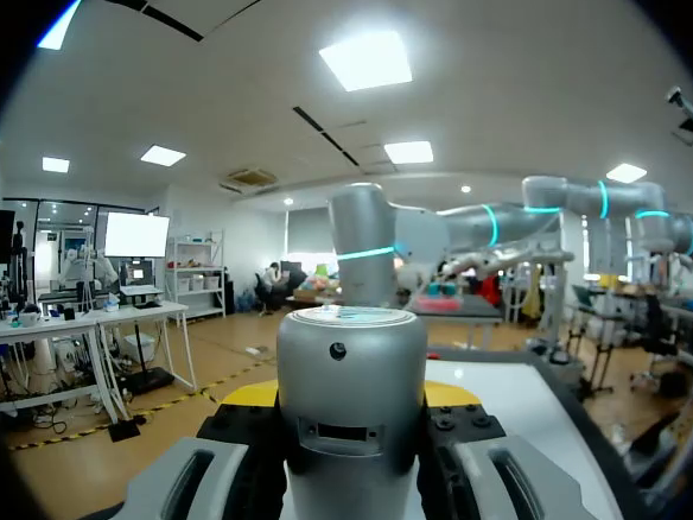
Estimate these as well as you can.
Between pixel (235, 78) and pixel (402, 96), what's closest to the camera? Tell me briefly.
Closer: pixel (235, 78)
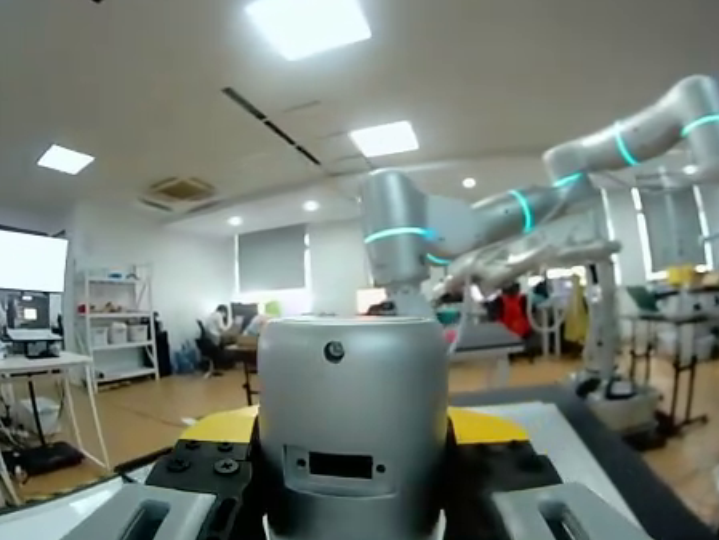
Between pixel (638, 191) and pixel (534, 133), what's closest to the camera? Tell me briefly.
Closer: pixel (534, 133)
